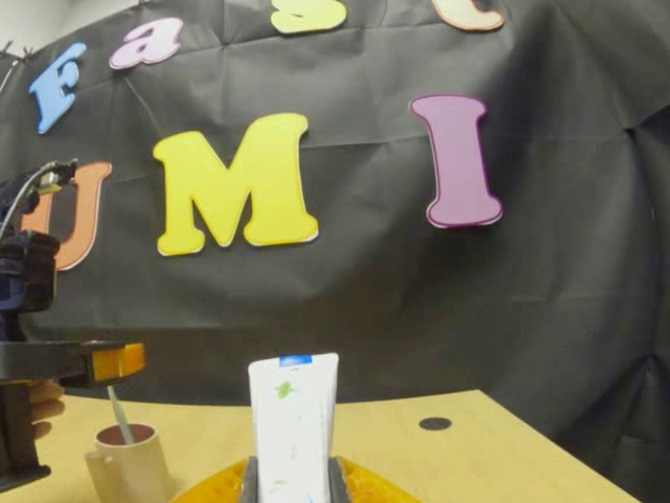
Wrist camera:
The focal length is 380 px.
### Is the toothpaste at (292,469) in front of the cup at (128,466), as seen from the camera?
yes

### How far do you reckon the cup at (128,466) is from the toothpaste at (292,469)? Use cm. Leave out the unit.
30.0

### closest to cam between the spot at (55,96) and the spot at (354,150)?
spot at (354,150)

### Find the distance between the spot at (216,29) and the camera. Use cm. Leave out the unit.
81.4

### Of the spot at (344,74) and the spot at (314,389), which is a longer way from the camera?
spot at (344,74)

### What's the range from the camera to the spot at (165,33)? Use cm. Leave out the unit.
82.7

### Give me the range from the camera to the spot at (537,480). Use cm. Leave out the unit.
29.8

